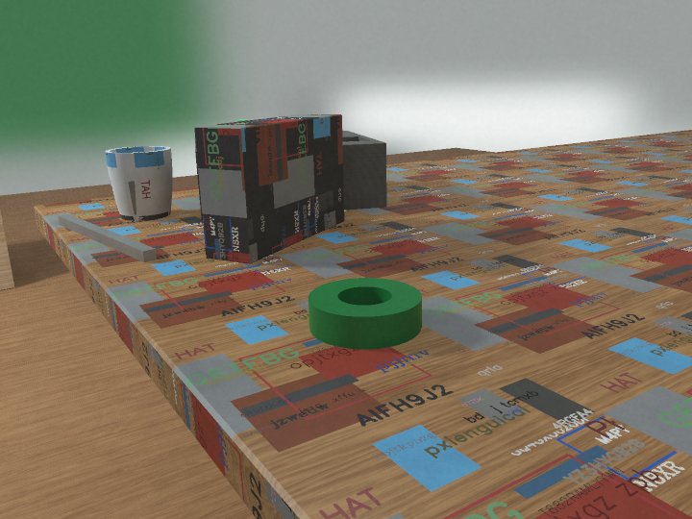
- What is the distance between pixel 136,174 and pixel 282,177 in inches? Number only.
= 7.9
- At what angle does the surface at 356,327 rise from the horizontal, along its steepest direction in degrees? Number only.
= 90
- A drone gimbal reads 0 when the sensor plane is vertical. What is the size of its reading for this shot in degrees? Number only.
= 17
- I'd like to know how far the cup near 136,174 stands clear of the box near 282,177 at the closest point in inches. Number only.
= 5.5
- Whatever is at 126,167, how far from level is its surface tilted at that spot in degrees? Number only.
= 87
